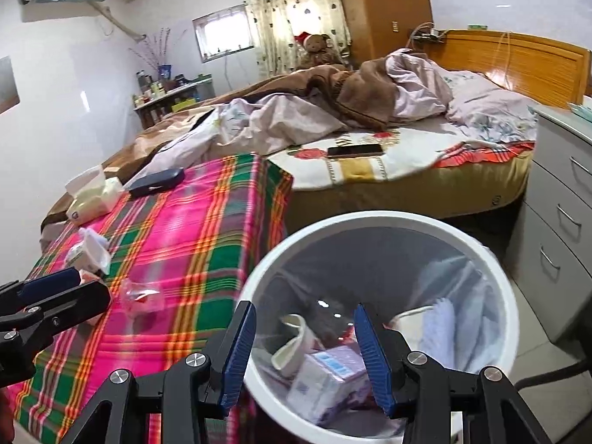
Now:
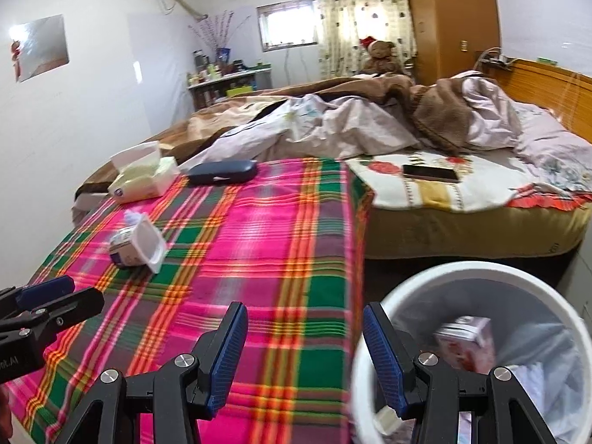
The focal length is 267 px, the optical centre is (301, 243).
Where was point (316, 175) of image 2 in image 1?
[231, 169]
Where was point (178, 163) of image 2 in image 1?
[122, 181]
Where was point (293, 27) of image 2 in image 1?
[230, 34]
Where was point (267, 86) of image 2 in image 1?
[210, 96]
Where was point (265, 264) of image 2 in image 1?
[182, 247]
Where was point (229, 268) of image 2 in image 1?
[156, 255]
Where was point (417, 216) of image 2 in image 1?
[342, 192]
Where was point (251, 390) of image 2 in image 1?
[164, 338]
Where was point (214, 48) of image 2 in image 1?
[155, 66]
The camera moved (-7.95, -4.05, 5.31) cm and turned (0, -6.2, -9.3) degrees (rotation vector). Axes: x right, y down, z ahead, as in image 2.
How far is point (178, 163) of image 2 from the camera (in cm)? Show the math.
In image 1: (122, 181)
Lens distortion: too large to triangulate
Depth by eye ≈ 63.0 cm
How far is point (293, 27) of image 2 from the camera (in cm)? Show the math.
In image 1: (230, 34)
Lens distortion: too large to triangulate
Depth by eye ≈ 202.0 cm
